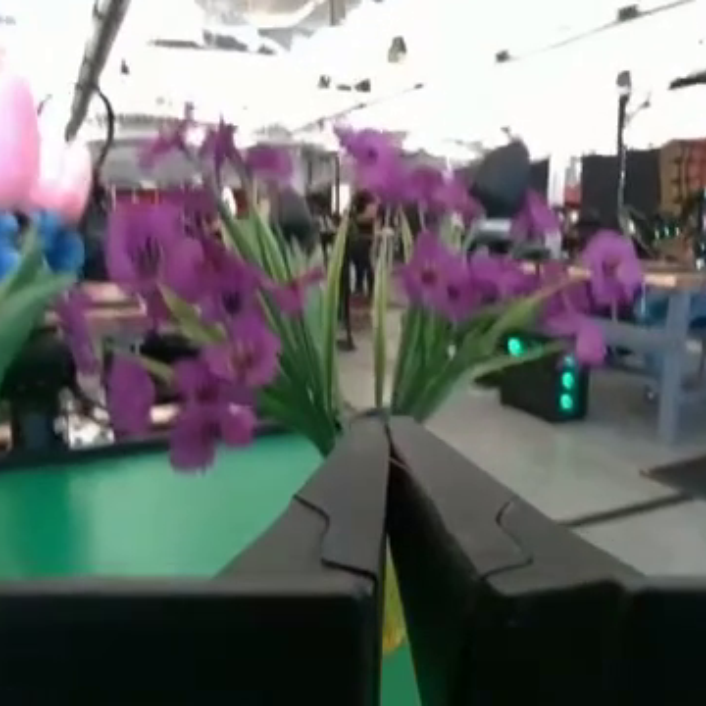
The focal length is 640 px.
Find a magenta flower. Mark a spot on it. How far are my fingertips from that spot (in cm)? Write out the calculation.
Where the fingertips would meet: pixel (377, 456), depth ≈ 10.9 cm
Magenta flower: pixel (130, 383), depth ≈ 26.4 cm
Forward = object depth − fingertip depth = 26.4 − 10.9 = 15.5 cm
Right of the fingertips ≈ -8.7 cm
Down from the fingertips ≈ -0.4 cm
Straight-line distance = √(forward² + right² + down²) = √(15.5² + (-8.7)² + (-0.4)²) = 17.8 cm
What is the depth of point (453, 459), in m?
0.09
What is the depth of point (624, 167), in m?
3.96
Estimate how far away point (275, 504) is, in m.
0.61
